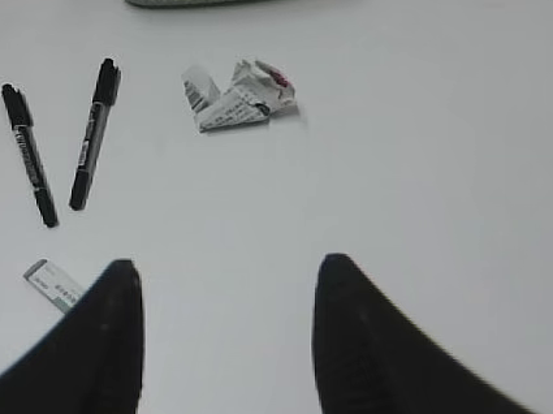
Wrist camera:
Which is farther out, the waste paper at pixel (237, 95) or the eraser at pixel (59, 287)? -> the waste paper
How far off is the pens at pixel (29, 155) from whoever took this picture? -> around 422 millimetres
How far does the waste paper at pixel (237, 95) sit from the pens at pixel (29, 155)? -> around 147 millimetres
